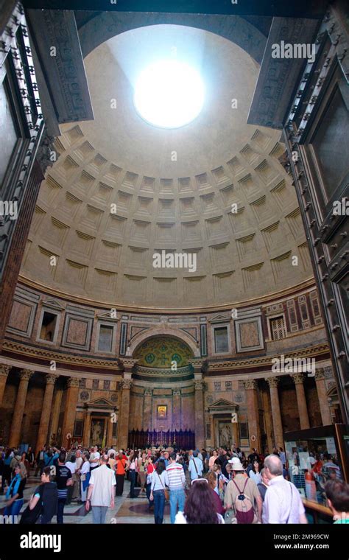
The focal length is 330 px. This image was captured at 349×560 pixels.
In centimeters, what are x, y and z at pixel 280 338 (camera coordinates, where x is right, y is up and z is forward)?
(800, -443, 2503)

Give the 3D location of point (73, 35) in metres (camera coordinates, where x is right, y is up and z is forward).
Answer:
(-2.87, 6.92, 9.38)

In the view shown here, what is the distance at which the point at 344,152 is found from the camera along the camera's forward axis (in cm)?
777

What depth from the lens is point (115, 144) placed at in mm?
26547

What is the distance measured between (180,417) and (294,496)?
81.1ft

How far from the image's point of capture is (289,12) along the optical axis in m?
8.42

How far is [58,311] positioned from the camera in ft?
83.9

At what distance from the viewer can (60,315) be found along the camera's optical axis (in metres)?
25.6

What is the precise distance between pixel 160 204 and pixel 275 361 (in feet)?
54.2

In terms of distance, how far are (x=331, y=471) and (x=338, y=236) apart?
200 inches

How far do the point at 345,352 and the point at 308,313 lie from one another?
57.1 feet

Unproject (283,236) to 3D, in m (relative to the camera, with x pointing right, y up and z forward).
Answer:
(8.77, 3.48, 26.72)

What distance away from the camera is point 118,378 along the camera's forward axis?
26125mm

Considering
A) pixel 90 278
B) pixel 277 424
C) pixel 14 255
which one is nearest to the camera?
pixel 14 255

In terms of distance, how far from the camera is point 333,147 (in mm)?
8391

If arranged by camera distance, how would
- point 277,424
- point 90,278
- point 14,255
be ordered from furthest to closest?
point 90,278 → point 277,424 → point 14,255

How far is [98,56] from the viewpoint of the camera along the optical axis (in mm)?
22312

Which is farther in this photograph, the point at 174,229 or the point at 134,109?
the point at 174,229

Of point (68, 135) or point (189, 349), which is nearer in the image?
point (68, 135)

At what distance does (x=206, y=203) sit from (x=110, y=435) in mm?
20383

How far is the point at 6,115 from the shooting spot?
7969 millimetres

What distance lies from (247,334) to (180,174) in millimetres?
14779
